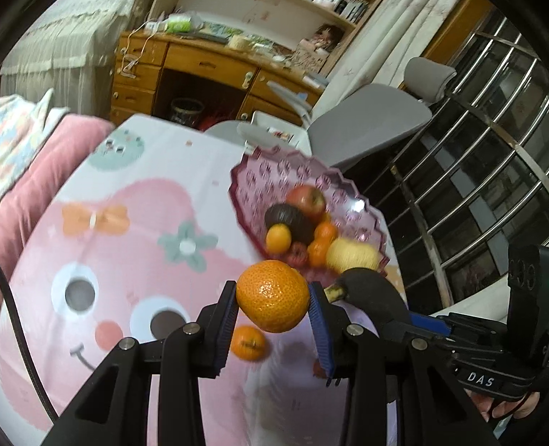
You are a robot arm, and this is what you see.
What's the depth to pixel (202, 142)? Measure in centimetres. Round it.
40
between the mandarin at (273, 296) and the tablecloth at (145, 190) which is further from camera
tablecloth
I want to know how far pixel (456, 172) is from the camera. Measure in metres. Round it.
0.48
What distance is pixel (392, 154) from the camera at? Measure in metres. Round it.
0.75
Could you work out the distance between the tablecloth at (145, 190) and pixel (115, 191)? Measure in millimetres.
47
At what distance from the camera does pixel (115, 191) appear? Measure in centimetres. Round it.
25
